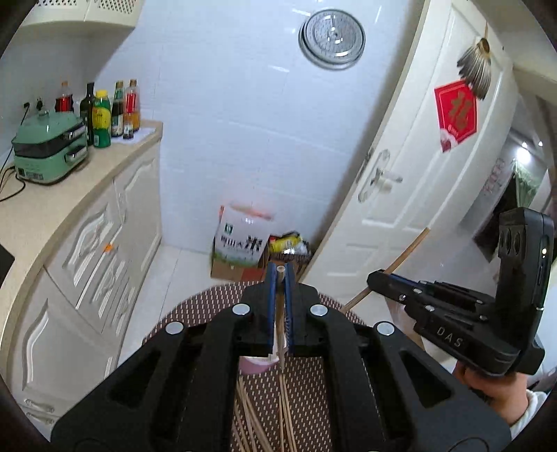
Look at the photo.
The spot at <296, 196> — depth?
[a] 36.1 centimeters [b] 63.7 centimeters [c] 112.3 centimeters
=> c
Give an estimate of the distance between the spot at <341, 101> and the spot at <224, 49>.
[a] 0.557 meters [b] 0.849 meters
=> a
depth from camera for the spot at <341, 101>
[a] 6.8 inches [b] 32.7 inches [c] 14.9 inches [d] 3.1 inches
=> b
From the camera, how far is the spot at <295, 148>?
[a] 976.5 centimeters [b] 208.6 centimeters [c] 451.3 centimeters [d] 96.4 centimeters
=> d
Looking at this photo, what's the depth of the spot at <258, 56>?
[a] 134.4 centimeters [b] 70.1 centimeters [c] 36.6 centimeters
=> b
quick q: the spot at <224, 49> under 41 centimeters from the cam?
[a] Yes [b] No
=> b
